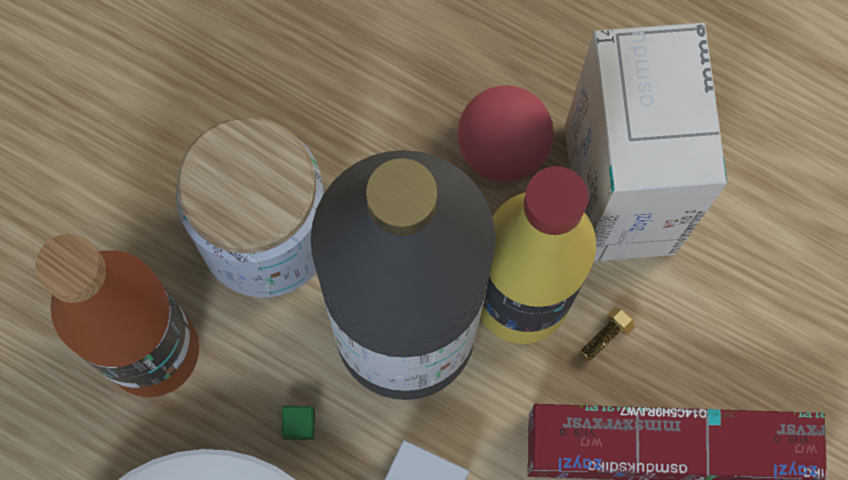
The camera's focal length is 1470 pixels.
The bottle at (539, 257) is how far from the camera, in metres? Just the number.

0.757

The jar at (251, 205) is how far from the camera, in metres? Just the number.

0.818

Point (205, 455) is how far from the camera, in metres? Just the number.

0.858

The box at (674, 443) is how far from the camera, in metres? Just the number.

0.860

Point (642, 241) is how far from the camera, in metres? Just the number.

0.894

Point (291, 196) is how far from the camera, in metres? Just the number.

0.820

I want to know how far the bottle at (539, 257) is from the jar at (251, 205). Measure in metres. Just the number.

0.169

Give me the depth of point (458, 225). Measure in metres. Just the number.

0.664

